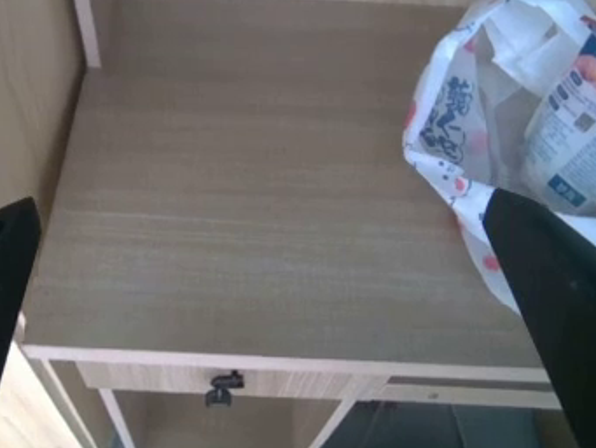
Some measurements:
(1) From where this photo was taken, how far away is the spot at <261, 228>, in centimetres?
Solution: 52.5 cm
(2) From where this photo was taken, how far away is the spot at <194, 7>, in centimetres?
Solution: 69.1 cm
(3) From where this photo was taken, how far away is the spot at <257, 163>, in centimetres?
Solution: 56.7 cm
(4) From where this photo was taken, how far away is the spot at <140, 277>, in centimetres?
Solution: 47.4 cm
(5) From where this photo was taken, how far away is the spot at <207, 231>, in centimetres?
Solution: 51.2 cm
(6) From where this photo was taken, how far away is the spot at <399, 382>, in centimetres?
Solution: 56.3 cm
